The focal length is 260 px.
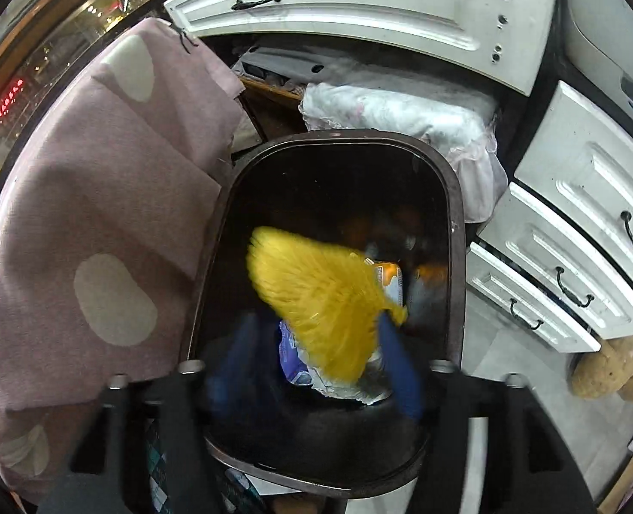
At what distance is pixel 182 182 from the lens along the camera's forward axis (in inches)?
7.00

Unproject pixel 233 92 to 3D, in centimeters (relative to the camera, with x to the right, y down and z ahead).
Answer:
(-10.7, -20.9, 27.7)

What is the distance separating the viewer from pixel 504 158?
277mm

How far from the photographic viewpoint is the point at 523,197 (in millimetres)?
280

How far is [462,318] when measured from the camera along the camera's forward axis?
153 millimetres

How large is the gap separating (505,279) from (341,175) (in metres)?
0.410

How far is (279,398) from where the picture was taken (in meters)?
0.324

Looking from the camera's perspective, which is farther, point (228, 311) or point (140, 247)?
point (228, 311)

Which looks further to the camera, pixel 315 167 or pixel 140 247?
pixel 315 167

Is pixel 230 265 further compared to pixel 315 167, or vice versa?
pixel 315 167

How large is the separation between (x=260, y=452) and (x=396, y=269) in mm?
332

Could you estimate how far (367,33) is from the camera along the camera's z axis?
0.770 feet

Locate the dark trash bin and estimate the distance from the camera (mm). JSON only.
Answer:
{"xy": [454, 214], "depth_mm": 176}

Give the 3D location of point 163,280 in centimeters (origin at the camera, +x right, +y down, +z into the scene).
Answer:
(-12.1, 1.9, 18.3)

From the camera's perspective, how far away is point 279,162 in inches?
10.00

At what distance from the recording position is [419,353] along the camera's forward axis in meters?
0.088

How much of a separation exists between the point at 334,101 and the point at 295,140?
0.699 ft

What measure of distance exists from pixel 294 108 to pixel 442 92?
36.5 cm
